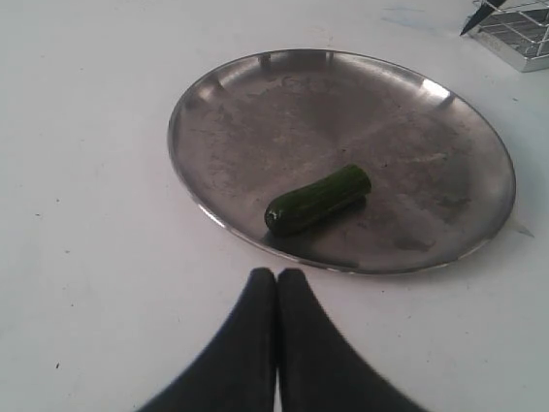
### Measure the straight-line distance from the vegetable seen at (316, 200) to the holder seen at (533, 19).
The distance is about 0.455 m.

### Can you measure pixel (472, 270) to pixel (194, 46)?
Just about 0.336 m.

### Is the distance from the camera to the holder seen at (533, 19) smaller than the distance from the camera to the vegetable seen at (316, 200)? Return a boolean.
false

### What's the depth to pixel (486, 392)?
It's 0.252 m away.

